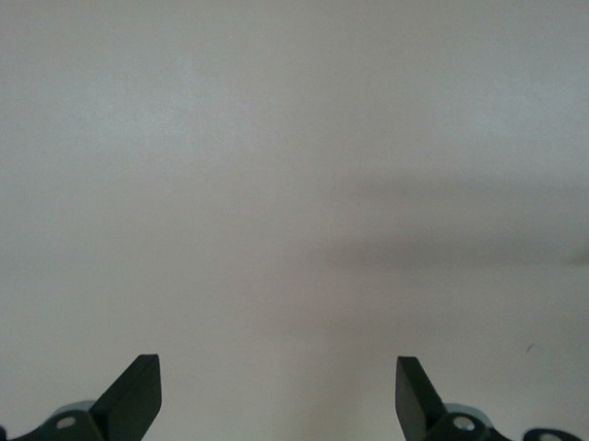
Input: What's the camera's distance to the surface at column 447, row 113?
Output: 57.4cm
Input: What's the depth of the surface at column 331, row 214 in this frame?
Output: 60.1cm
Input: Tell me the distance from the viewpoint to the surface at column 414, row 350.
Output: 64.2cm
